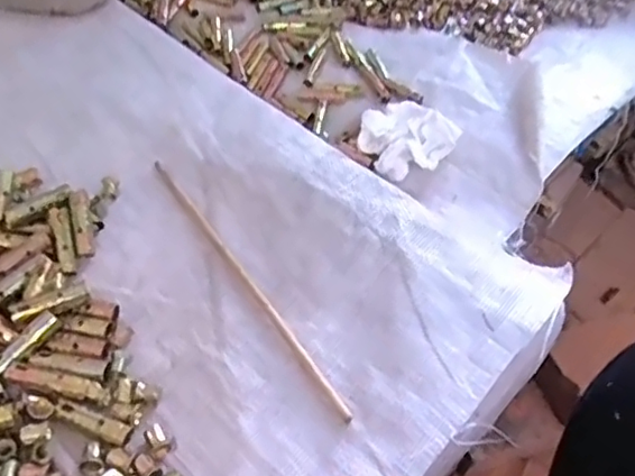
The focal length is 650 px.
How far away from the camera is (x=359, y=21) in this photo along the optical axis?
582 mm

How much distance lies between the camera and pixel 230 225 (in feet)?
1.37

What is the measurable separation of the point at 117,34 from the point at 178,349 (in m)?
0.30

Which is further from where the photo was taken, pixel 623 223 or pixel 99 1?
pixel 623 223

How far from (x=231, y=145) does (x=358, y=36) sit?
0.594 feet

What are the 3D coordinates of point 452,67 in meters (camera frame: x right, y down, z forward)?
(0.109, -0.137, 0.526)

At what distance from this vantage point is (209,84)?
1.661 ft

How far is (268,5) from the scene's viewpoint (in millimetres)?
598

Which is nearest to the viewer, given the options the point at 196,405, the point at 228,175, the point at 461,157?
the point at 196,405

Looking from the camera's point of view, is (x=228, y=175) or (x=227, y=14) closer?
(x=228, y=175)

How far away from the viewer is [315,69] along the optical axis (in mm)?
533

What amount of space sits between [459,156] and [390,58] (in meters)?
0.12

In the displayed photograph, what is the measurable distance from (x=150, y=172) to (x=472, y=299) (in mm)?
227

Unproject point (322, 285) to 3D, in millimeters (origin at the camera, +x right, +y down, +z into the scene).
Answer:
(3, 28, 386)

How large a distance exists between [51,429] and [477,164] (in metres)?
0.33

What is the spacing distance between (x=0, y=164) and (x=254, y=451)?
266 millimetres

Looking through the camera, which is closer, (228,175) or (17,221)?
(17,221)

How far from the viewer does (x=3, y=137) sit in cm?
45.5

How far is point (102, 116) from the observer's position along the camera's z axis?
47.2cm

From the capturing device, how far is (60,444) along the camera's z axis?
0.32 m

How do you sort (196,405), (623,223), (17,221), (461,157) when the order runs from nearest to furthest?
1. (196,405)
2. (17,221)
3. (461,157)
4. (623,223)

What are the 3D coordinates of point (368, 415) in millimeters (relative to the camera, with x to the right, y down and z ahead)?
(26, 90, 331)

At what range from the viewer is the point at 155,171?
1.446 feet
